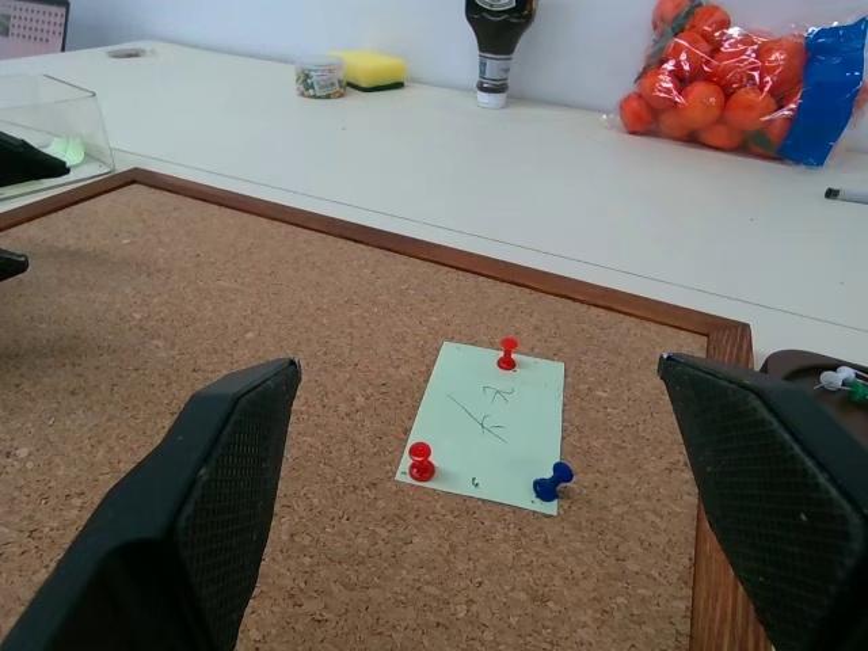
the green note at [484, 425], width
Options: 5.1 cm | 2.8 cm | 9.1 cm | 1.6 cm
5.1 cm
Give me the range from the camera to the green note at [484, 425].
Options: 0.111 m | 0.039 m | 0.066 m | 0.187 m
0.187 m
